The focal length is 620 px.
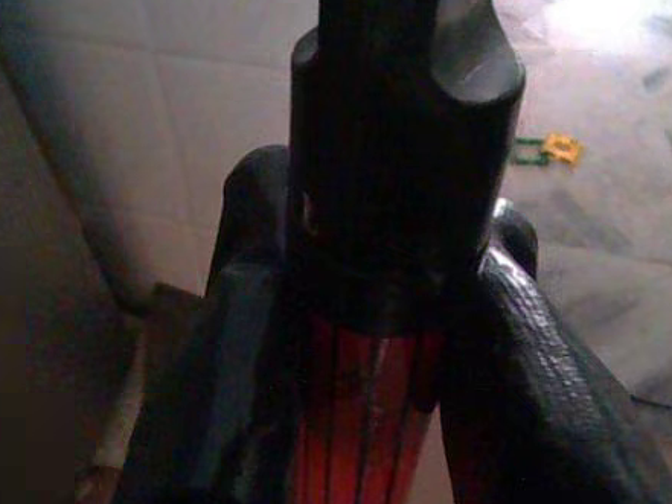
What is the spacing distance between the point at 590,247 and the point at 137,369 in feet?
2.475

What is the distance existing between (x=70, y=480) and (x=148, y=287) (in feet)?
0.857

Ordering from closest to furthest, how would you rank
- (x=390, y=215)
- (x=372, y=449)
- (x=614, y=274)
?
(x=390, y=215) < (x=372, y=449) < (x=614, y=274)

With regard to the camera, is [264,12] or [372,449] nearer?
[372,449]

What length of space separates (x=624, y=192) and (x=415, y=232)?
1.209 m

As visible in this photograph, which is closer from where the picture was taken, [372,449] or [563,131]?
[372,449]

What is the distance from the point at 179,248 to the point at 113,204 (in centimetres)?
9.6

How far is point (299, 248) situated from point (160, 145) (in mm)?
587

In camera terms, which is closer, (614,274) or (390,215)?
(390,215)

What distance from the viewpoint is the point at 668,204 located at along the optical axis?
113.7 centimetres

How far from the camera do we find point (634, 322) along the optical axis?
3.201 feet

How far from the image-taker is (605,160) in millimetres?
1208

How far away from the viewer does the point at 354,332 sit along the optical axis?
0.078 meters

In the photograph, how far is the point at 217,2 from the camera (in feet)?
1.546

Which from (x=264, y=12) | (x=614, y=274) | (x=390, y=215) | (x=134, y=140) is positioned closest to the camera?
(x=390, y=215)

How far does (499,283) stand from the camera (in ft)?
0.261

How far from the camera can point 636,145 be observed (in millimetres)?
1236

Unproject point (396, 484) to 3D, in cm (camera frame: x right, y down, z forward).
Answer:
(1.0, 3.7, 10.1)

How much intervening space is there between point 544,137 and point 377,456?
1.253m

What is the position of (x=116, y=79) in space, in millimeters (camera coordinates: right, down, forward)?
(-205, -161, 568)

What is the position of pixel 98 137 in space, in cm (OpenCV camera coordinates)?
(-24.9, -12.0, 64.1)

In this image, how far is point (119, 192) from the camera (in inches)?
28.01

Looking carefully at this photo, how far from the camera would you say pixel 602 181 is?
117.1 cm
